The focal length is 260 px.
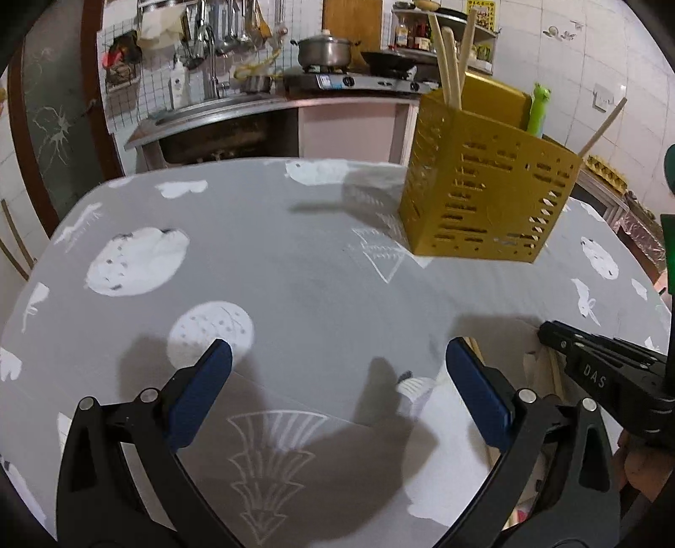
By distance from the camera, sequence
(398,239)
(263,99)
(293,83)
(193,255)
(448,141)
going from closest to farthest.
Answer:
(448,141), (193,255), (398,239), (263,99), (293,83)

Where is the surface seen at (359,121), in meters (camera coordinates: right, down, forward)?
(0.098, -0.661, 1.036)

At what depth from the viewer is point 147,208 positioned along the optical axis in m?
0.247

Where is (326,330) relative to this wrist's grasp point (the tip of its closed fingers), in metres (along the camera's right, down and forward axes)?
(-0.007, 0.005, 0.033)

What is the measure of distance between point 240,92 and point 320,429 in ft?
4.699

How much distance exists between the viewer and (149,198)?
0.859ft

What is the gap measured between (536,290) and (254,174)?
346 millimetres

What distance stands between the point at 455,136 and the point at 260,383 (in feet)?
0.653

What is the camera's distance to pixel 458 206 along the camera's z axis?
18.8cm

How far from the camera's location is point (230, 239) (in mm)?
217

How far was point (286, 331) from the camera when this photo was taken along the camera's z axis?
0.161 m

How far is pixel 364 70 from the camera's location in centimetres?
117.3

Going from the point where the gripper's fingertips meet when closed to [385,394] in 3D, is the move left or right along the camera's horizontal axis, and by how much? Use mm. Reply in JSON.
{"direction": "right", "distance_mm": 28}

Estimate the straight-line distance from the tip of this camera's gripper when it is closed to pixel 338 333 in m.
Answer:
0.033

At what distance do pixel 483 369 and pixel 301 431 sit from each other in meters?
0.095

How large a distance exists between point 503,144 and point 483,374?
0.526 feet

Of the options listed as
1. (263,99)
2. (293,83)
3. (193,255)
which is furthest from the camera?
(293,83)

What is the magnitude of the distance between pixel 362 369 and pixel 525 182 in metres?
0.193

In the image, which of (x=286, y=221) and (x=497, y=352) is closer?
(x=497, y=352)

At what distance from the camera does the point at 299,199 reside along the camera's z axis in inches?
10.45

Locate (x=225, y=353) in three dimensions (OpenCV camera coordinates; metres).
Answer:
(-0.050, 0.038, 0.104)

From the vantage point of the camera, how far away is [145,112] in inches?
33.44

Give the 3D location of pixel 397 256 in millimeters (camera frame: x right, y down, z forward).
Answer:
(51, -11, 217)

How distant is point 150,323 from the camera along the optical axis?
15.0cm

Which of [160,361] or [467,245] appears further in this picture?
[467,245]

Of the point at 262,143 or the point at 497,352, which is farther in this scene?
the point at 262,143

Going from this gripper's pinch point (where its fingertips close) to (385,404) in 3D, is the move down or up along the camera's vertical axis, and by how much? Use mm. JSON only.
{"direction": "down", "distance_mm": 42}
